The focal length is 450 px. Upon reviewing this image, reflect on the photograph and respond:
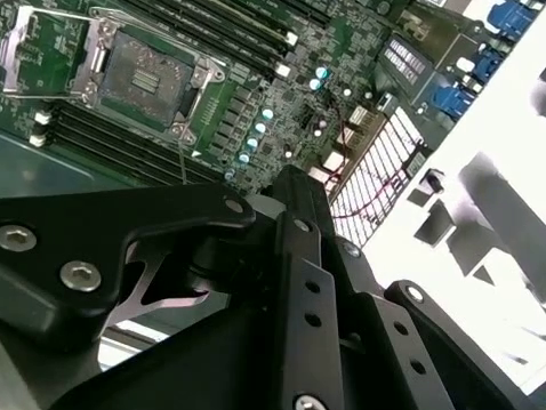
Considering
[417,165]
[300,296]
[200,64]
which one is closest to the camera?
[300,296]

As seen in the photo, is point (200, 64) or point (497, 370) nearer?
point (497, 370)

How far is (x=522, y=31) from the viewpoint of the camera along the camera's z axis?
0.591ft

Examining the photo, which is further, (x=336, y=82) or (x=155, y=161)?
(x=155, y=161)

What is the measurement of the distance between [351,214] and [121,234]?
0.210m

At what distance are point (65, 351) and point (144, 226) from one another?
2.9 cm

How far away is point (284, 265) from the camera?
0.322 feet

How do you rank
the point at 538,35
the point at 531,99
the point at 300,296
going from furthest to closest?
the point at 531,99, the point at 538,35, the point at 300,296

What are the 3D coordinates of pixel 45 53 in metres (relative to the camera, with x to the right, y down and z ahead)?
(-0.167, -0.111, 0.330)

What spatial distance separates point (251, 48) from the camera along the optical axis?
325 millimetres

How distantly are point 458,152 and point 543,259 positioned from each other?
0.150 m

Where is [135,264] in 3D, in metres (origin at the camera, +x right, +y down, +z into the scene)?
(-0.029, 0.013, 0.095)

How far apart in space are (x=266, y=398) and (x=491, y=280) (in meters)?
0.397

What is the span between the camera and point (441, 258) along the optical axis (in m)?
0.437

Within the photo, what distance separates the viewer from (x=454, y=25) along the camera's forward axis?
22.7 cm

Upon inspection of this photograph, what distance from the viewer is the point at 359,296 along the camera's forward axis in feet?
0.348

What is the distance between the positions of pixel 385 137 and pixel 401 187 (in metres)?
0.087

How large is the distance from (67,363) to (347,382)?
0.164 ft

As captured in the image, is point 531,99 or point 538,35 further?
point 531,99

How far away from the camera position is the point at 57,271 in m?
0.073

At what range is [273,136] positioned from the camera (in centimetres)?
35.8

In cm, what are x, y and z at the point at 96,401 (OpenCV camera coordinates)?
(-2.4, 2.7, 6.0)

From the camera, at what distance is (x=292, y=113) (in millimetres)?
349
